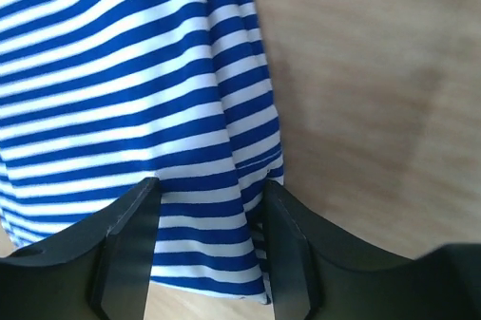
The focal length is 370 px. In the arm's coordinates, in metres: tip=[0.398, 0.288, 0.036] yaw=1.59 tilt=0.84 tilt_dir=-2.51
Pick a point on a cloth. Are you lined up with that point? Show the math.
Cloth: pixel (98, 35)
Where the gripper would land if lowered straight down: (208, 186)
Gap right in the image ≈ -0.045 m
Gap up in the image ≈ 0.059 m
Image right, in the arm's axes = (cos(yaw), sin(yaw)) = (cos(1.59), sin(1.59)) = (-0.019, 1.000)
Image up, in the arm's axes = (-sin(yaw), cos(yaw)) = (-1.000, -0.019)
Move = gap right × image right + gap up × image up = -0.045 × (-0.019, 1.000) + 0.059 × (-1.000, -0.019) = (-0.058, -0.046) m
New position = tip + move = (0.398, 0.288) + (-0.058, -0.046) = (0.340, 0.242) m
Length of the move = √((-0.058)² + (-0.046)²) = 0.074 m
Lined up (within 0.02 m)? 0.074 ≥ 0.02, so no
